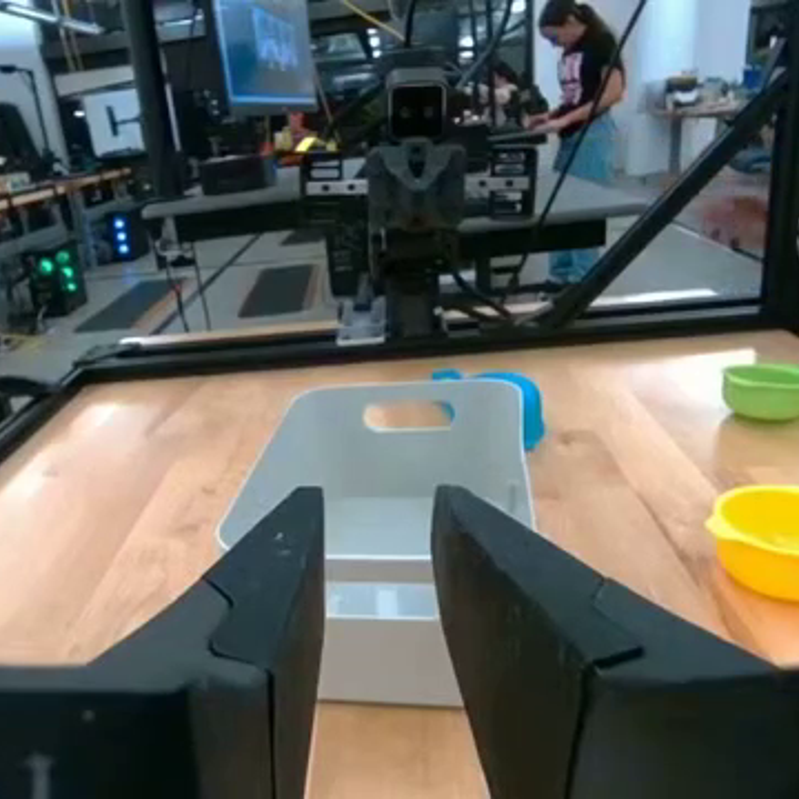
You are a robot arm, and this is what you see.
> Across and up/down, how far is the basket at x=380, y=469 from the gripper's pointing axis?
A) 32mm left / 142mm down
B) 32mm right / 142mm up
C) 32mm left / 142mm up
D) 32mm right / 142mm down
D)
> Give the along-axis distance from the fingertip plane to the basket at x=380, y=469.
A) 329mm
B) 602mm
A)
